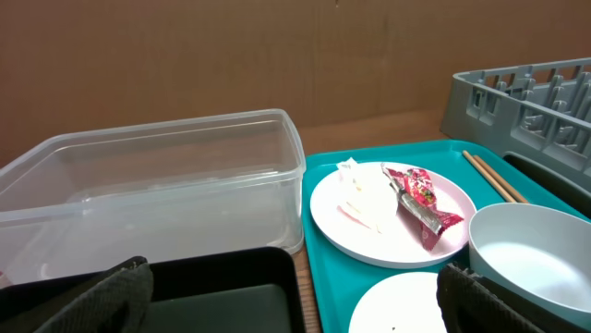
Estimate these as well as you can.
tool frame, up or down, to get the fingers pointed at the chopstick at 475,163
Down
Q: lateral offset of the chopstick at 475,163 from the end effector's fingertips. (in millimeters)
Right by 266 mm
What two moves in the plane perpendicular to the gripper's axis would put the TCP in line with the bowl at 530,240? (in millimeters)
Right by 235 mm and down by 124 mm
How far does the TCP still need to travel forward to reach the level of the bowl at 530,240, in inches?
6.5 in
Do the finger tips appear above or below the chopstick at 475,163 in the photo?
Below
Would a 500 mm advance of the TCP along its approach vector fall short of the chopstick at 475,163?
No
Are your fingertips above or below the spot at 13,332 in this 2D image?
Above
